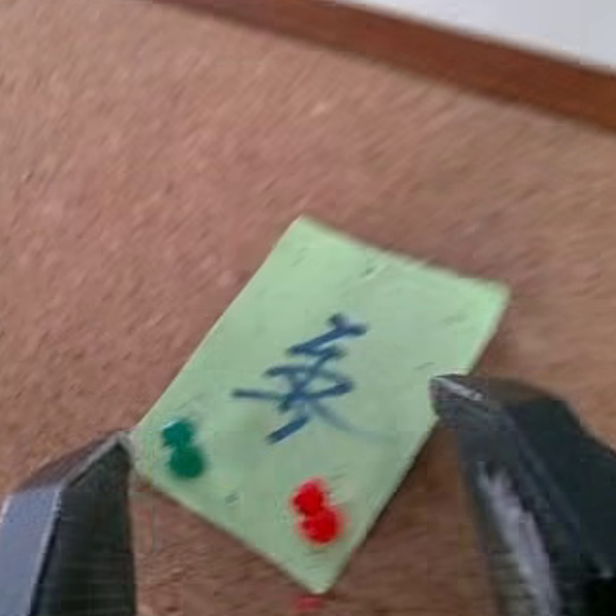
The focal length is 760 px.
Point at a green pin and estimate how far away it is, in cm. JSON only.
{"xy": [184, 451], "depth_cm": 15.5}
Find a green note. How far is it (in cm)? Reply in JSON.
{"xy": [325, 397], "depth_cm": 15.7}
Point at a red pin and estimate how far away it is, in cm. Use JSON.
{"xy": [315, 510], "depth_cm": 14.4}
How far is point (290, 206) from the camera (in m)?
0.19
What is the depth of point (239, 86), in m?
0.21
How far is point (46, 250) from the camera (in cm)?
19.1
